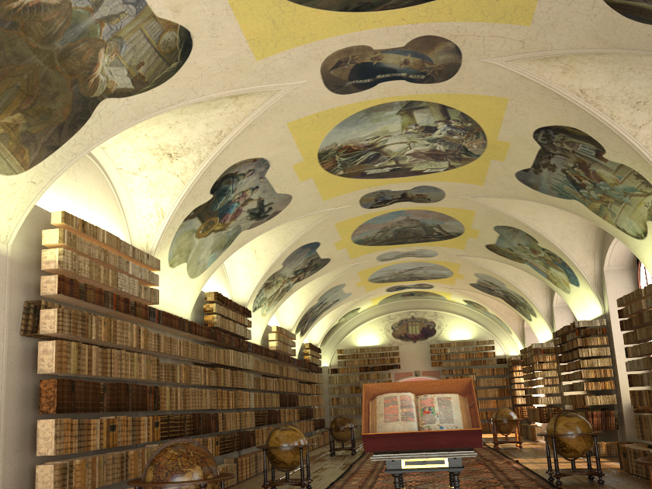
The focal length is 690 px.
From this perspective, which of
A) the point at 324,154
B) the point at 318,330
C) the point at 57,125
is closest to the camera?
the point at 57,125

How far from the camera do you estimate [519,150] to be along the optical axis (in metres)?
15.3

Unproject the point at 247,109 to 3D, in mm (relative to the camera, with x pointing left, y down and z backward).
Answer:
(1430, -2439, -12529)

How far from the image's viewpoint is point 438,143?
1576cm

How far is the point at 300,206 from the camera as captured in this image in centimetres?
1830

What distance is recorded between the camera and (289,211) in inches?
719

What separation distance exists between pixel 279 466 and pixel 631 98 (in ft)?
32.1

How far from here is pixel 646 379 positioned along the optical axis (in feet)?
46.7

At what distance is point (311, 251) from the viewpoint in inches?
895

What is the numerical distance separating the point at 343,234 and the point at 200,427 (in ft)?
29.6

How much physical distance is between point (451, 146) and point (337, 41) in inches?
217

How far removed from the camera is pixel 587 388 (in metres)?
19.6

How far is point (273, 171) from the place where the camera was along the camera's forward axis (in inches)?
608

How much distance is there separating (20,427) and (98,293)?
242 centimetres

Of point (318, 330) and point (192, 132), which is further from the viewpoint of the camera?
point (318, 330)

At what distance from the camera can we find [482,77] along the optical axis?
1241cm

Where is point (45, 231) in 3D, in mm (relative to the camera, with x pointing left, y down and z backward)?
(4152, -190, -10083)

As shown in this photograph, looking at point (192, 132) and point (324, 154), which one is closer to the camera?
point (192, 132)

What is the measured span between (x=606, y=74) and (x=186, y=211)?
8304 mm

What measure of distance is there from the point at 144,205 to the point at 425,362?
1050 inches

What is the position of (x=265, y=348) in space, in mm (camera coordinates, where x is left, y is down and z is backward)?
(2052, 3516, -23018)

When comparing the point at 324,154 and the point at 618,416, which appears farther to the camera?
the point at 618,416

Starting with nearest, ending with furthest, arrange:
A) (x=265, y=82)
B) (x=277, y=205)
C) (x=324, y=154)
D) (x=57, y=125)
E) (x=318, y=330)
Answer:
(x=57, y=125) → (x=265, y=82) → (x=324, y=154) → (x=277, y=205) → (x=318, y=330)
